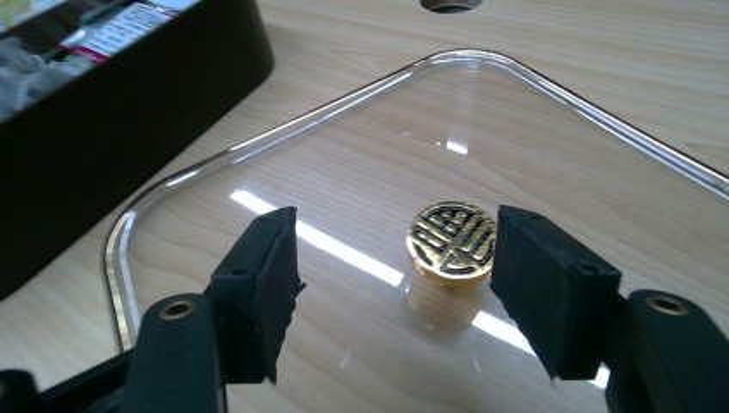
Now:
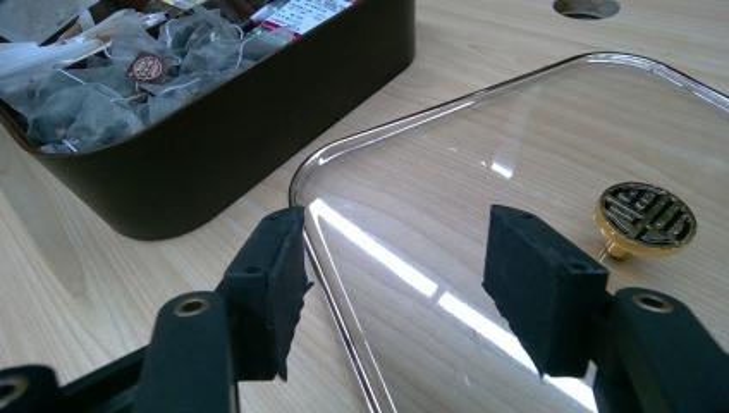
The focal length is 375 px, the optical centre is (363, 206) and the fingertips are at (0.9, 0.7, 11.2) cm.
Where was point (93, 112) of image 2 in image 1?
out of view
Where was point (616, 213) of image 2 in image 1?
[423, 240]
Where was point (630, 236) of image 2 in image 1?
[434, 266]
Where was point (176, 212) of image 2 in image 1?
out of view
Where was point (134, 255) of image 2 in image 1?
out of view
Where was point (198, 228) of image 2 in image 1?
[3, 299]
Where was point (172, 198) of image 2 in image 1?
out of view
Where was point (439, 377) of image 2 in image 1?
out of view
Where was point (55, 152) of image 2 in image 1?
out of view
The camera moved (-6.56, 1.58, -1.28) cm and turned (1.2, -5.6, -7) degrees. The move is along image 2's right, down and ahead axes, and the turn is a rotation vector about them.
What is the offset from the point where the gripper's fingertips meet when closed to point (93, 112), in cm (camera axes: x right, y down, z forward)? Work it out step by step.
Match in image 1: out of view, so can't triangulate
Depth by eye ≈ 18.4 cm
Right of the camera ≈ -13.4 cm
Down from the camera ≈ -4.6 cm
From the fingertips = (right, down, depth) − fingertips = (-13.4, -4.6, 18.4) − (0.9, 0.7, 11.2) = (-14.3, -5.3, 7.2) cm
Would the fingertips close on that exact spot? no
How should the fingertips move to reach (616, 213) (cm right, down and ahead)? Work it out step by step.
Match in image 1: (423, 240)
Lens distortion: small
Corrected for the turn = (423, 240) rotated by (-1.2, 5.6, 7) degrees = (456, 258)
Shift in x = 456 − 616 = -160 px
Pixels from centre = 456 − 363 = 93 px
Depth = (focal length × move right − pixels from centre × move ahead) / shift = (375 × (-6.56) − 93 × (-1.28)) / (-160) = (-2460 − (-119.04)) / (-160) = -2340.96 / (-160) = 14.6 cm
Right of the camera = (x − centre x) × depth / focal length = (616 − 363) × 14.6 / 375 = 9.9 cm
Down from the camera = (y − centre y) × depth / focal length = (213 − 206) × 14.6 / 375 = 0.3 cm
From the fingertips = (right, down, depth) − fingertips = (9.9, 0.3, 14.6) − (0.9, 0.7, 11.2) = (9.0, -0.4, 3.4) cm
Would the fingertips close on that exact spot? no
